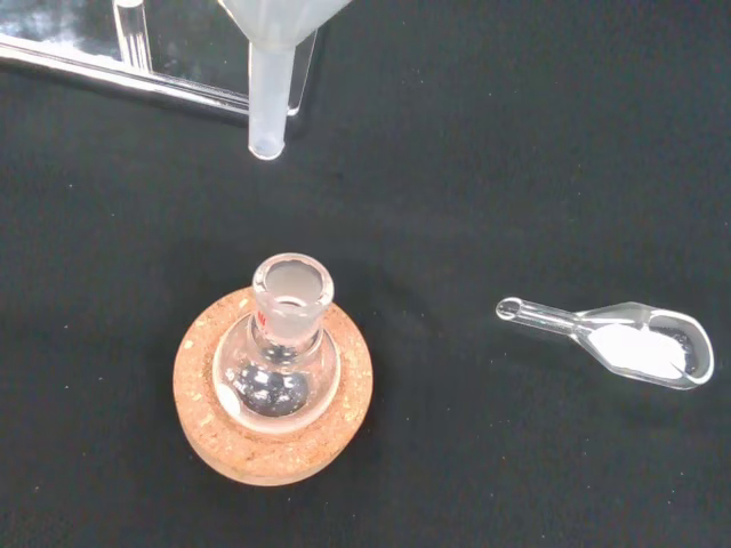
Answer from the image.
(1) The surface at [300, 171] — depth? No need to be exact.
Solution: ~0.35 metres.
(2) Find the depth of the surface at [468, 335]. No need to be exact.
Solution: ~0.33 metres.
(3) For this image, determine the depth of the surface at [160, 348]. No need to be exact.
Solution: ~0.30 metres.
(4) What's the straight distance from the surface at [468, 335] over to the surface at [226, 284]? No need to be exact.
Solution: ~0.12 metres.
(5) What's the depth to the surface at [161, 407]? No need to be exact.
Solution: ~0.29 metres.
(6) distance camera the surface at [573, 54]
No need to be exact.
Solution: ~0.43 metres.
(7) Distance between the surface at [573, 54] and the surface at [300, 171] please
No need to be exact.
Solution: ~0.19 metres.
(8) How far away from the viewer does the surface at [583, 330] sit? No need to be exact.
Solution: ~0.33 metres.
